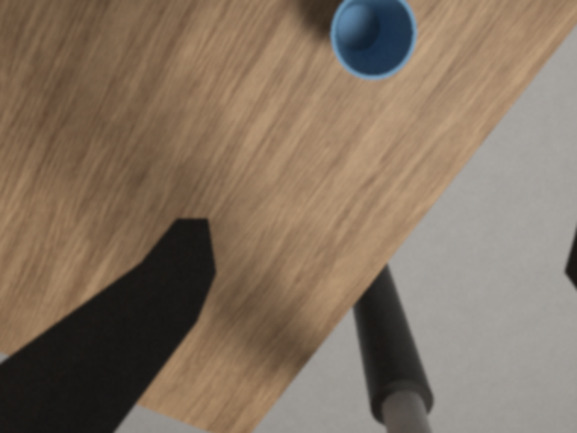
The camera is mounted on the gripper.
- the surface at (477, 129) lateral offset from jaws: Right 0.14 meters.
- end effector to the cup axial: 0.39 meters.
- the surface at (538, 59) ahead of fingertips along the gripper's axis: 0.40 meters.
